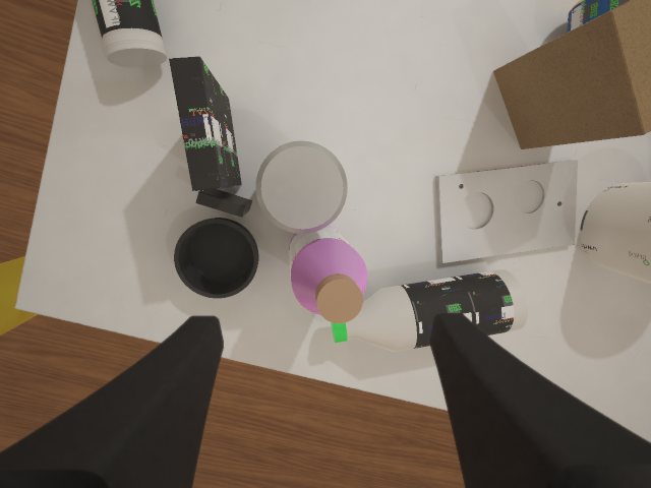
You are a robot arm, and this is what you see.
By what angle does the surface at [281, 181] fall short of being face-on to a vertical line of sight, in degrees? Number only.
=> 0
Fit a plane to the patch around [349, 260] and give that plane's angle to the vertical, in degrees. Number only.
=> 28
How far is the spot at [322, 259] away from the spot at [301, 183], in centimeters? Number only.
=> 5.6
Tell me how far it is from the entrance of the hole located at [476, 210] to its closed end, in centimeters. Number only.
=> 0.5
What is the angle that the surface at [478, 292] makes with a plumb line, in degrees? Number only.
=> 44
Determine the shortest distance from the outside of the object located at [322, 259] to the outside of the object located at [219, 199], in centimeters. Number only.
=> 5.3
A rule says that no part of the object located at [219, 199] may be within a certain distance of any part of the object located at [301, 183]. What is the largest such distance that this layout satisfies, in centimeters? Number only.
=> 1.5
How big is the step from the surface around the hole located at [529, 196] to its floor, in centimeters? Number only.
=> 0.3
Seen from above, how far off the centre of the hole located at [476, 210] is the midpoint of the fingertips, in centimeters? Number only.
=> 20.2
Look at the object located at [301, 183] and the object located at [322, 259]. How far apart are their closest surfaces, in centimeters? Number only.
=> 1.0
